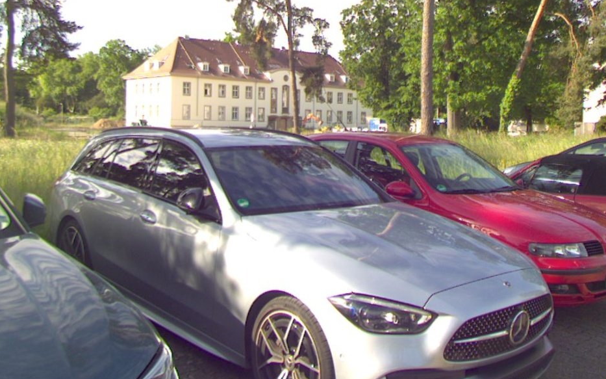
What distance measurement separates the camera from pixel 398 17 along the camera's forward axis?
71709 millimetres

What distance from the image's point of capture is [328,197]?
4.30 metres

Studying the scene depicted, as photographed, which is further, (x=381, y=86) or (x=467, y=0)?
(x=381, y=86)

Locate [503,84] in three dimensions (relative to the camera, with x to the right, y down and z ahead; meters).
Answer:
(16.87, -8.48, 53.85)

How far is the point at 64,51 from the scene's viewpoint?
44.8 metres

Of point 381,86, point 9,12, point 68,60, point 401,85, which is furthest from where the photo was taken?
point 381,86

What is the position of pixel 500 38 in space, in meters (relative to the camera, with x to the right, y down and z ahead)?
(14.43, -10.59, 46.26)

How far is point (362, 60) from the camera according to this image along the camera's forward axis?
7282 cm

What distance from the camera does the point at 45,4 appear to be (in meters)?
46.7

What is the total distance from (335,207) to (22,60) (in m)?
46.6

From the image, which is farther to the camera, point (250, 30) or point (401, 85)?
point (401, 85)

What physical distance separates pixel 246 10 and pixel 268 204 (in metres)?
55.9

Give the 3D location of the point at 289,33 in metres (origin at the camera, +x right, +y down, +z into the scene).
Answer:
(-1.23, -13.49, 56.98)

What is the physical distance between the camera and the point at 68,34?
154ft

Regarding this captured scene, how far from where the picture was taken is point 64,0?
46.2 meters

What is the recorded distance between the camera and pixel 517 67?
150ft

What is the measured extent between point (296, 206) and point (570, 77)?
46.1 m

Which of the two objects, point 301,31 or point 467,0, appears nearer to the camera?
point 467,0

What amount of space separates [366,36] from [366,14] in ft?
13.0

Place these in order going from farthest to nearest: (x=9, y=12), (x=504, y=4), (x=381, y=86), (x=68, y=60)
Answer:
(x=381, y=86) > (x=504, y=4) > (x=68, y=60) > (x=9, y=12)

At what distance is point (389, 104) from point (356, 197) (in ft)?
240

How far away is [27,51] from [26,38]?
3.03 feet

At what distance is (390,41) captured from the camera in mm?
76483
